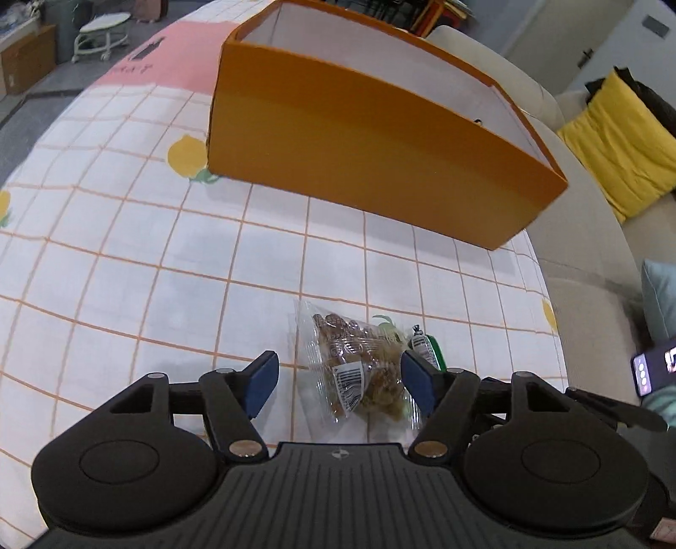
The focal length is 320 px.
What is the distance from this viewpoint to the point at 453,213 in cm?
26.0

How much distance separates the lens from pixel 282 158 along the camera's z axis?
0.214 metres

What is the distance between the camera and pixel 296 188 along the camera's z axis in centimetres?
24.2

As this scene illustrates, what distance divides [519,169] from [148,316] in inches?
11.07

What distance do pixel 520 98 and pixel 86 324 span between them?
3.992 feet

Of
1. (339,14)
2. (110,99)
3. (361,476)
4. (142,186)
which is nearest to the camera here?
(361,476)

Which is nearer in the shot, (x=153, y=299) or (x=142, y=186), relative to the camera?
(x=153, y=299)

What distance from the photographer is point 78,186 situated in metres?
0.176

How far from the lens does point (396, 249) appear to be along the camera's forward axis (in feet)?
0.840

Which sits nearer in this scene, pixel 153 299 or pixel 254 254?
pixel 153 299

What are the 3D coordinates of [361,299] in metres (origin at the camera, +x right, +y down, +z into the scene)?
(0.015, 0.011, 0.221)

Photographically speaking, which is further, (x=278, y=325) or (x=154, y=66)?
(x=154, y=66)

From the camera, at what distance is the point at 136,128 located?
0.221m

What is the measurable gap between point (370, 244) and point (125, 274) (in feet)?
0.598

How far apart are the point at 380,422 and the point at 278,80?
219 millimetres

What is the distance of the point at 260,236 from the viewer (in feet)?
0.710

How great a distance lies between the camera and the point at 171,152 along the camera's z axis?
223 millimetres

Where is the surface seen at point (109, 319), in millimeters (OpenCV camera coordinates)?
(-138, 22, 152)

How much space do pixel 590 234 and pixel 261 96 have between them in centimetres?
64.6

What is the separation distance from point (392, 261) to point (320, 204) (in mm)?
74

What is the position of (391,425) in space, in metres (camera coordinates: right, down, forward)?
(0.032, 0.090, 0.183)

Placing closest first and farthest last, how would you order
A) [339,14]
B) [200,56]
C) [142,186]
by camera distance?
[142,186], [339,14], [200,56]

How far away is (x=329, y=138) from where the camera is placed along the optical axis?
0.653 feet
